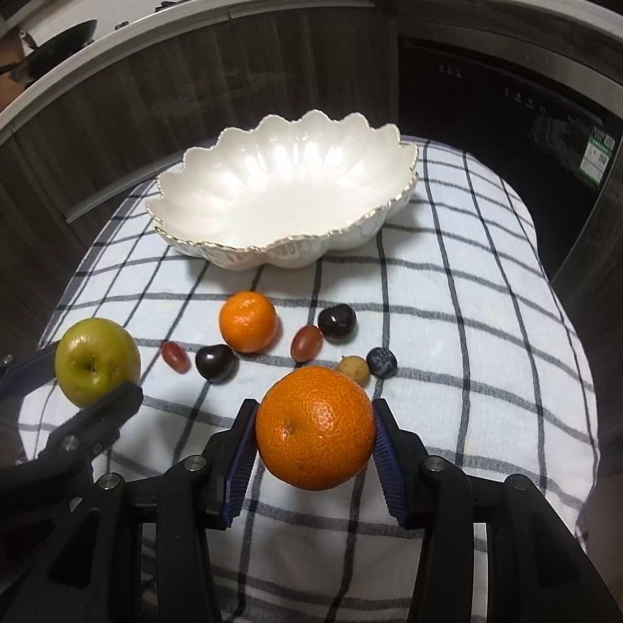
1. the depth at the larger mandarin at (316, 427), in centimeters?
9.1
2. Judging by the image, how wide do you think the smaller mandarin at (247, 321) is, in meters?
0.043
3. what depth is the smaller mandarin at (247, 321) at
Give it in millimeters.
204
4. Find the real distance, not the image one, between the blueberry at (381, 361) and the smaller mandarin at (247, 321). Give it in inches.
3.7
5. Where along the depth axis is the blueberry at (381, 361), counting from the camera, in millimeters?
194
